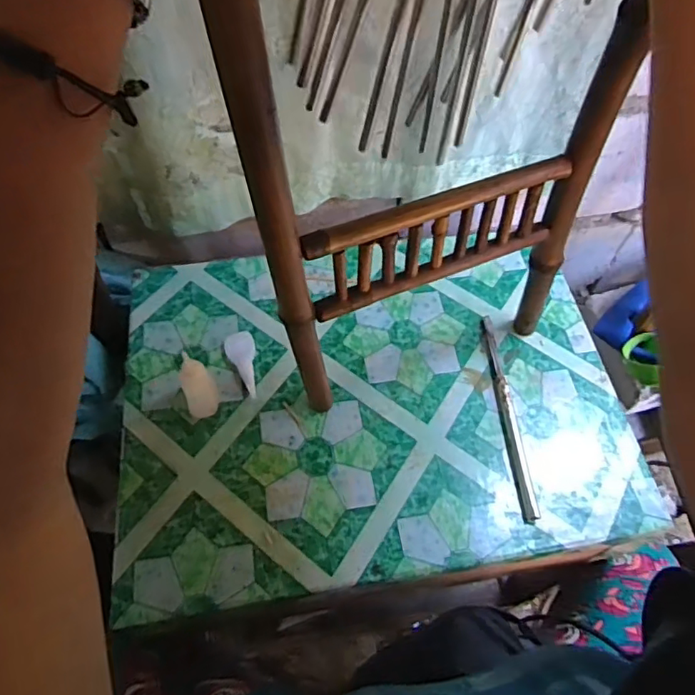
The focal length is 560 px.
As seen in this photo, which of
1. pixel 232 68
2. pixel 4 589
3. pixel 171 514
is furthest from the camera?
pixel 171 514

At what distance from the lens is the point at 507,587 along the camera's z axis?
1004 mm

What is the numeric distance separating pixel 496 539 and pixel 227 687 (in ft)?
1.019

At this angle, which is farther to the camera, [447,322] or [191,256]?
[191,256]

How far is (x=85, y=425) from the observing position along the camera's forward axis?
0.653 metres

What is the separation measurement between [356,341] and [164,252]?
315 millimetres

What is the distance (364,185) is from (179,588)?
0.505 metres

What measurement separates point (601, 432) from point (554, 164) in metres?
0.301

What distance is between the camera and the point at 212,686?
1.879ft

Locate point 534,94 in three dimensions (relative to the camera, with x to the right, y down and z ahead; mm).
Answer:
(219, -296, 649)

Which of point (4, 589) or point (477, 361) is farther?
point (477, 361)

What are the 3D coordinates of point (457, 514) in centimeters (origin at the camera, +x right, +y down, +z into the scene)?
(10.9, 16.4, 55.8)

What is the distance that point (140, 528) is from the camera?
0.544m

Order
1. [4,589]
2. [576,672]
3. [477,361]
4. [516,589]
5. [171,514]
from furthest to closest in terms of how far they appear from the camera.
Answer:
[516,589]
[477,361]
[171,514]
[576,672]
[4,589]

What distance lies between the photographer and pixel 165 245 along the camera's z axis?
0.770m

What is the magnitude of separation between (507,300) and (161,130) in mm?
433

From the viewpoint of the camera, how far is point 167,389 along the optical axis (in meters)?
0.619

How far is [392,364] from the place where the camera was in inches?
25.23

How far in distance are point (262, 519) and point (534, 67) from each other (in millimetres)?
561

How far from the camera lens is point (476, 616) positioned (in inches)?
21.33

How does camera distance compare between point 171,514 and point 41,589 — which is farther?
point 171,514

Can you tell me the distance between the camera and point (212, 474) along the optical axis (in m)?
0.569

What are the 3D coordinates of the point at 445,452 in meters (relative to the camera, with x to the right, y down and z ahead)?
(0.103, 0.109, 0.590)
